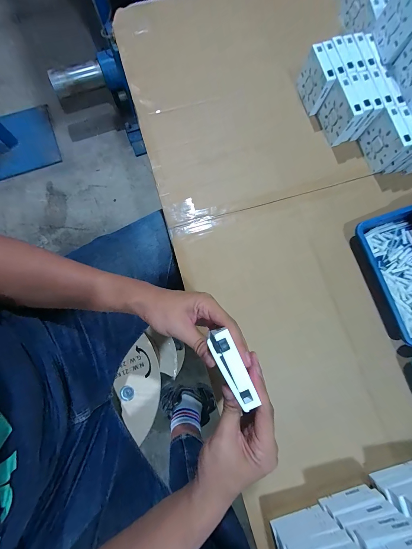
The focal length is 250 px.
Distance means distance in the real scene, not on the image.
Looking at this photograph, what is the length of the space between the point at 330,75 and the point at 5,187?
155.9cm

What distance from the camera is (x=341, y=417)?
1.495 ft

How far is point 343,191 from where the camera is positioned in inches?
20.22

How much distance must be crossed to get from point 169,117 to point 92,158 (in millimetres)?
971

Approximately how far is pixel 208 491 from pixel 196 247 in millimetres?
374

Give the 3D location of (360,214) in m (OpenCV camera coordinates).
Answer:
(0.316, -0.124, 0.510)

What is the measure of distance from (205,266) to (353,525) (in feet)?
1.471

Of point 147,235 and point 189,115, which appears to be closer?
point 147,235

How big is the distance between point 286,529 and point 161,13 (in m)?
1.065

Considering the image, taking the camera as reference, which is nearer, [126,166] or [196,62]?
[196,62]

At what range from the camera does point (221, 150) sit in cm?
54.5

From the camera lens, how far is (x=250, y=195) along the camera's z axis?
0.518 meters

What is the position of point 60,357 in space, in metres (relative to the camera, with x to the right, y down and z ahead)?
(-0.214, 0.122, 0.364)

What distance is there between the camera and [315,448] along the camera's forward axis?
437mm

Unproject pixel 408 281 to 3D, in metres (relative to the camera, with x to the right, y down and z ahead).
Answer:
(0.378, 0.013, 0.466)

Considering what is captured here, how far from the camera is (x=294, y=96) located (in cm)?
58.0

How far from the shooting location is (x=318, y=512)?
0.387 meters

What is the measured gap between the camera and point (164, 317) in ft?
1.024

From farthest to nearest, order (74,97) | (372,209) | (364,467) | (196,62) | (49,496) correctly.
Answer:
(74,97)
(196,62)
(372,209)
(364,467)
(49,496)

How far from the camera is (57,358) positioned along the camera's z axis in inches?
14.23

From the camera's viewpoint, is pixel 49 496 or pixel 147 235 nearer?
pixel 49 496

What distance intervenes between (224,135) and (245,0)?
362 mm

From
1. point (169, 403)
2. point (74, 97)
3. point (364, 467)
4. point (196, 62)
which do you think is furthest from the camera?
point (74, 97)
